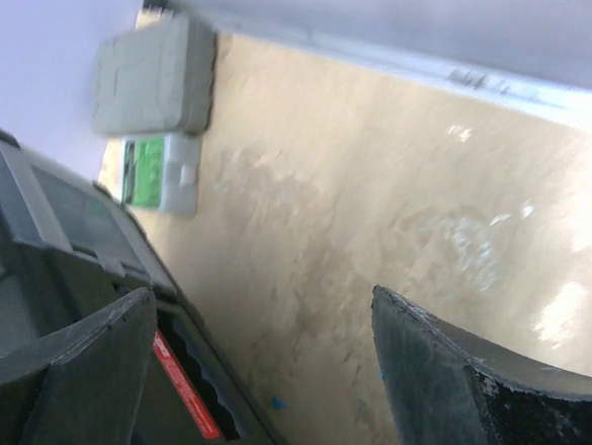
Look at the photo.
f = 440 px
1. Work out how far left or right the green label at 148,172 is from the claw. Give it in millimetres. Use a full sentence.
The left-right offset of the green label at 148,172 with respect to the end effector is 133 millimetres left.
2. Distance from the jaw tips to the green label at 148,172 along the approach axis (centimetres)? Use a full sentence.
Along where the gripper points, the separation between its tips and the green label at 148,172 is 30.3 centimetres.
